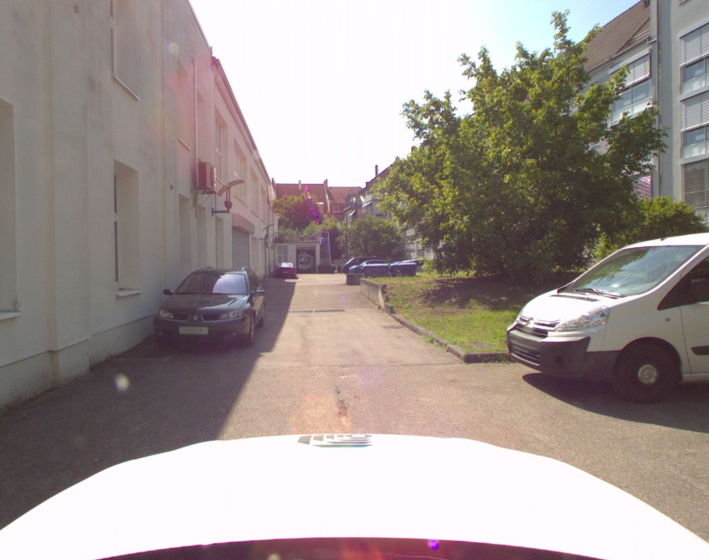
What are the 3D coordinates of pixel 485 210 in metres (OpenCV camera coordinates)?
(4.38, -2.36, 15.61)

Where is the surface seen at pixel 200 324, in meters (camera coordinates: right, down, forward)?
(-2.63, 0.73, 7.56)

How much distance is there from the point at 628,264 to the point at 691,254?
0.71 metres

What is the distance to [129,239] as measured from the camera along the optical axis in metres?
8.46

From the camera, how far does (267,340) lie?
353 inches

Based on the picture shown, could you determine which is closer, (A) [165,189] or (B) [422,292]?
(A) [165,189]

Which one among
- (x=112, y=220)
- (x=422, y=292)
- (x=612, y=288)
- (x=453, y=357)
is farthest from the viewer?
(x=422, y=292)

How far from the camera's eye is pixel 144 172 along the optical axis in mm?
8799

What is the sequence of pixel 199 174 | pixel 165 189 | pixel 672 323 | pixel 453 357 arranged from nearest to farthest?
1. pixel 672 323
2. pixel 453 357
3. pixel 165 189
4. pixel 199 174

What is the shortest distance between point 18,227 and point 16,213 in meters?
0.15

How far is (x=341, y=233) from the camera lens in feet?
225

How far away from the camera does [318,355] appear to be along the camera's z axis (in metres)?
7.56

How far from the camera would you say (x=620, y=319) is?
203 inches

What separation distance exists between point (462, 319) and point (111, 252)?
24.4 ft

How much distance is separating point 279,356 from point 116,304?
9.47ft

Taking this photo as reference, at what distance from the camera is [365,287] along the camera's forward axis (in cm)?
1882

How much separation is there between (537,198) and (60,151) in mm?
11896

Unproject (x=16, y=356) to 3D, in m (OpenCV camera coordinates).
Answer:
(-3.71, 0.82, 4.79)

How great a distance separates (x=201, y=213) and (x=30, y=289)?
9672 mm

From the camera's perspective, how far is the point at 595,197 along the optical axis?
525 inches

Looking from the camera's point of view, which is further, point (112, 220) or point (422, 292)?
point (422, 292)

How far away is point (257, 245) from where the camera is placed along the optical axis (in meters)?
32.4

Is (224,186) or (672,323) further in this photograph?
(224,186)
